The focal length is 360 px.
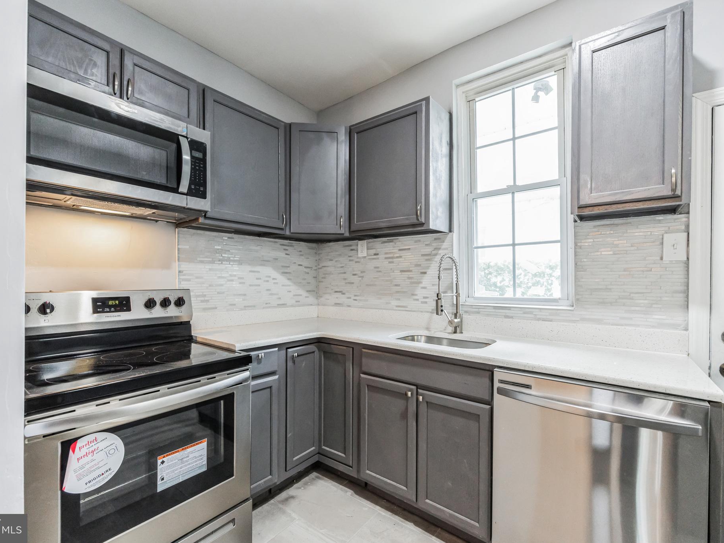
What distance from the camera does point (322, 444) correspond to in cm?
220

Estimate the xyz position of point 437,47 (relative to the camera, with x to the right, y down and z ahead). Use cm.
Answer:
(49, -146, 237)

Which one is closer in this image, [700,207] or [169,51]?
[700,207]

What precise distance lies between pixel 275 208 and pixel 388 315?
1099mm

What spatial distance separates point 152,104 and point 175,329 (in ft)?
3.84

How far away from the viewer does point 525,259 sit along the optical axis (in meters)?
2.19

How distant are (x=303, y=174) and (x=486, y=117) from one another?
1.26m

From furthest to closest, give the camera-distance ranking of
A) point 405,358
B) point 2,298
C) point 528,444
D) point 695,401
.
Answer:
point 405,358 > point 528,444 > point 695,401 > point 2,298

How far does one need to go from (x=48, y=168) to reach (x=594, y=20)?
262cm

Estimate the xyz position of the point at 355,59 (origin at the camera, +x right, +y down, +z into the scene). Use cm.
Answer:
(-5, -145, 246)

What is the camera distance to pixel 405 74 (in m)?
2.62

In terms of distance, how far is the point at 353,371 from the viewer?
2.06 metres

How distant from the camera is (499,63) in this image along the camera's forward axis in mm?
2209

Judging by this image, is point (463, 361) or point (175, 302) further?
point (175, 302)

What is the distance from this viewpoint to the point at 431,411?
1776 millimetres

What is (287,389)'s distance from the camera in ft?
6.60

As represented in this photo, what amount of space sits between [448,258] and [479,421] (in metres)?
1.05

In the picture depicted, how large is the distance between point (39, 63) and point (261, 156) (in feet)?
3.57

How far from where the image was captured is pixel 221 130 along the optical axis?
202cm

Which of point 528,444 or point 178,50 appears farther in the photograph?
point 178,50

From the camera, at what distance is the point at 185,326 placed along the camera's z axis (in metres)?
2.00

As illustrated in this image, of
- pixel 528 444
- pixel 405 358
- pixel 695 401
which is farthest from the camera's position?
pixel 405 358

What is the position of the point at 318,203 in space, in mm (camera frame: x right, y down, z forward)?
(-304, -469, 2477)
